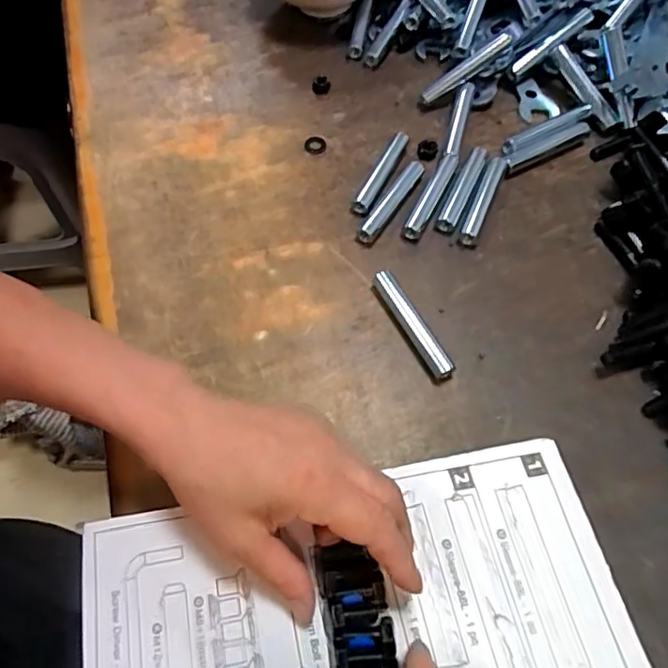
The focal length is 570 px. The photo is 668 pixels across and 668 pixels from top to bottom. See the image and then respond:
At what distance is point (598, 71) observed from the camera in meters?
0.550

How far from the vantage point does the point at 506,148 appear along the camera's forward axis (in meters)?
0.509

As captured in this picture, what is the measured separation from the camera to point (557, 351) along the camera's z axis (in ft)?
1.438

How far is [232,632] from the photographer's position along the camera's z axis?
0.303m

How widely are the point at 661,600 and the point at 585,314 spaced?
0.187 m

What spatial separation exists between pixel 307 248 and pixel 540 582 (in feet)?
0.876

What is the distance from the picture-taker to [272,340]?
1.360ft

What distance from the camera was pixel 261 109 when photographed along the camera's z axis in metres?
0.519

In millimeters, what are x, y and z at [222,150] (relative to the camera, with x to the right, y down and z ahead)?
(-103, -167, 488)

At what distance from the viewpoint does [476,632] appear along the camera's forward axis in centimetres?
31.7

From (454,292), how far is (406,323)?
0.193ft

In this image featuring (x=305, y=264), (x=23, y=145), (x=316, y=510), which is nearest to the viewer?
(x=316, y=510)

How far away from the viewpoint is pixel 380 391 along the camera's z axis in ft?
1.343

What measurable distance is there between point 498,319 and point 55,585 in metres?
0.387

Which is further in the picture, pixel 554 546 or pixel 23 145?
pixel 23 145

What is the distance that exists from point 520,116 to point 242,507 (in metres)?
0.448

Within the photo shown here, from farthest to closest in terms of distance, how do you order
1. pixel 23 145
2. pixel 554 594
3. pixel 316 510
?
pixel 23 145 > pixel 554 594 > pixel 316 510

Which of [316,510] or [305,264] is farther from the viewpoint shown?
[305,264]

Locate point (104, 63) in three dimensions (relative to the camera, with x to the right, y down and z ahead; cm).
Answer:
(-23.2, -27.4, 52.1)

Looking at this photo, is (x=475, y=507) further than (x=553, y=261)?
No

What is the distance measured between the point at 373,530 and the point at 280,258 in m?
0.234

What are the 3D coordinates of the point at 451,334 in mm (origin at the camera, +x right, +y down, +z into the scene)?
(83, -3, 435)

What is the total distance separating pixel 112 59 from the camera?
1.725 ft
